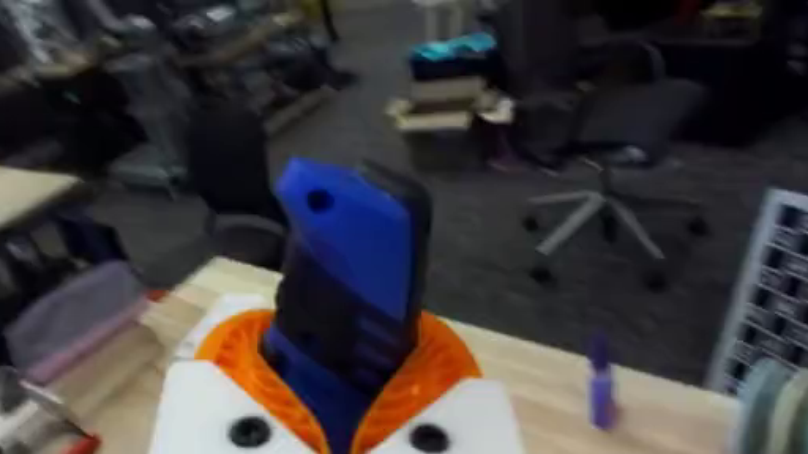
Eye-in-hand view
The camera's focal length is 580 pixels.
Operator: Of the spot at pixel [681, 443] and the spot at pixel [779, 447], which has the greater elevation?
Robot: spot at pixel [779, 447]
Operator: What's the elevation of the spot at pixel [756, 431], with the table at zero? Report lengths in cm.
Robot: 9.4
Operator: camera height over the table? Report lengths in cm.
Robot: 52.4
